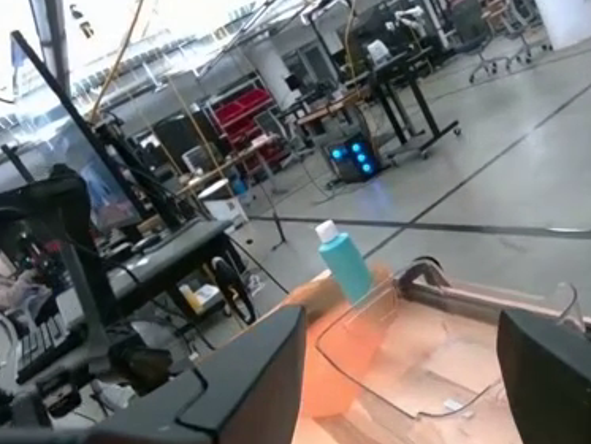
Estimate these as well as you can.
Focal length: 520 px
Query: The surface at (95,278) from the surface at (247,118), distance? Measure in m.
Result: approx 5.18 m
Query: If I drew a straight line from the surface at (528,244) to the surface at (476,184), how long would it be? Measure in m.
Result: ~1.23 m
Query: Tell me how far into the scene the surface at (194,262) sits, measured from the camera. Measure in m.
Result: It's roughly 1.37 m from the lens.
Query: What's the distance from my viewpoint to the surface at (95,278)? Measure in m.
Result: Maybe 0.78 m.
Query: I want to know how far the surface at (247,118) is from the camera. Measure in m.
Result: Its depth is about 5.81 m.
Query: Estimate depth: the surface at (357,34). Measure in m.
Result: Roughly 5.29 m from the viewpoint.
